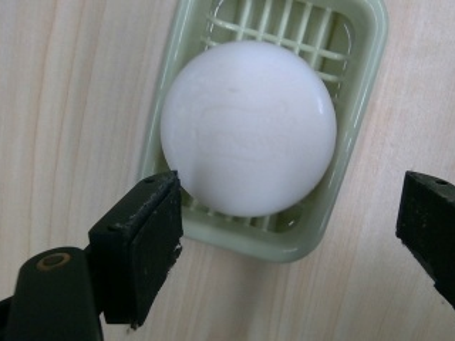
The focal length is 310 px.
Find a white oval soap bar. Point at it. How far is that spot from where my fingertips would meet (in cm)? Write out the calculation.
Where the fingertips would meet: pixel (289, 191), depth ≈ 11.4 cm
White oval soap bar: pixel (249, 120), depth ≈ 10.7 cm
Forward = object depth − fingertip depth = 10.7 − 11.4 = -0.7 cm
Right of the fingertips ≈ -1.4 cm
Down from the fingertips ≈ -2.5 cm
Total distance = √(forward² + right² + down²) = √((-0.7)² + (-1.4)² + (-2.5)²) = 2.9 cm
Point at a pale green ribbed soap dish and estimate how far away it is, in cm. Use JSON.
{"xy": [333, 31], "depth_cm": 14.4}
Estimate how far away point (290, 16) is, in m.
0.135
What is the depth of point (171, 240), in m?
0.085
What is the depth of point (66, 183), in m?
0.167
